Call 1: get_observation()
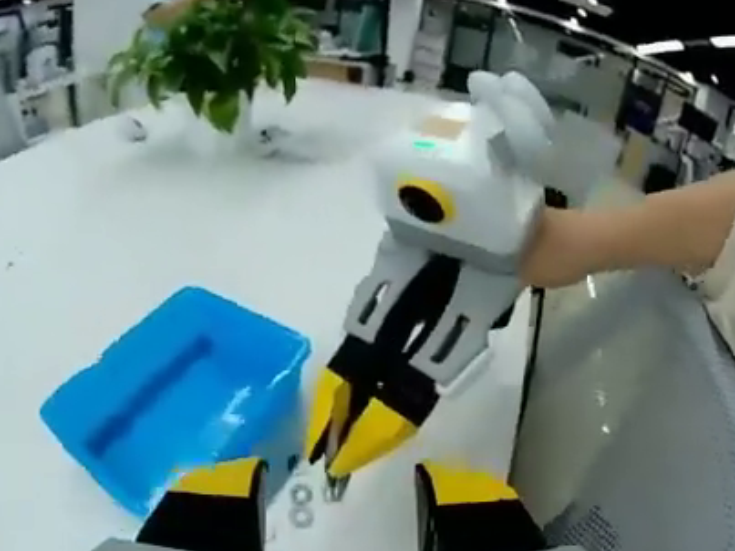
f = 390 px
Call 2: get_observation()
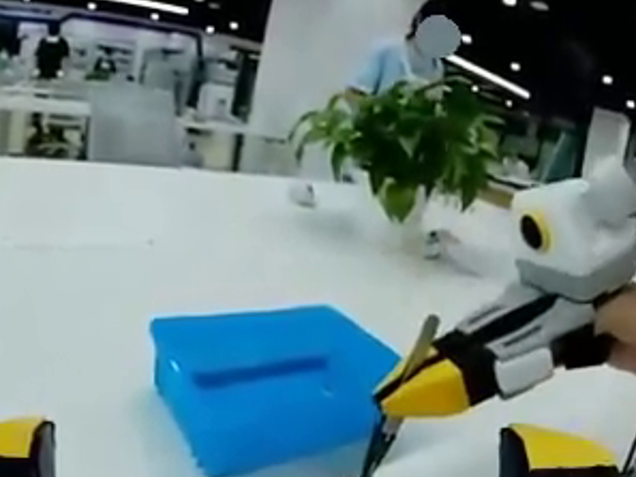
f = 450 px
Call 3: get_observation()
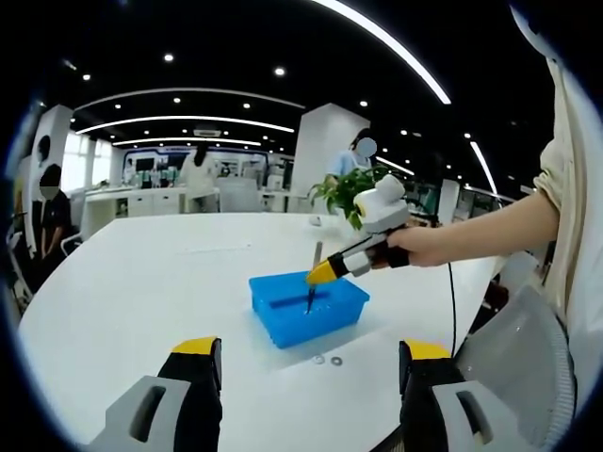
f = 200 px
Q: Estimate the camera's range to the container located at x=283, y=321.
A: 229 millimetres from the camera.
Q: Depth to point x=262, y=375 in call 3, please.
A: Somewhere near 196 millimetres.
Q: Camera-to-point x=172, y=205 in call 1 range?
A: The camera is 505 millimetres from point x=172, y=205 in call 1.
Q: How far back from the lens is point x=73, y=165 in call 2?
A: Maybe 956 millimetres.
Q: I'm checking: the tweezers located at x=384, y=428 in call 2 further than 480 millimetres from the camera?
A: no
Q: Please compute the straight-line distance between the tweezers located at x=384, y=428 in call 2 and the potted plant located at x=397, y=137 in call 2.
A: Roughly 555 millimetres.
